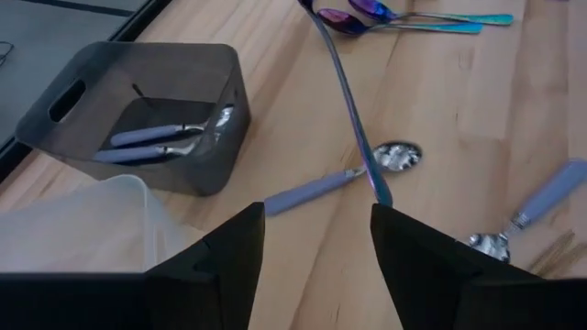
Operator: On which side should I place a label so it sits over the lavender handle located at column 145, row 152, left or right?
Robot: Left.
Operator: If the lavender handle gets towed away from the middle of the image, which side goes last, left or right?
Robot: Right.
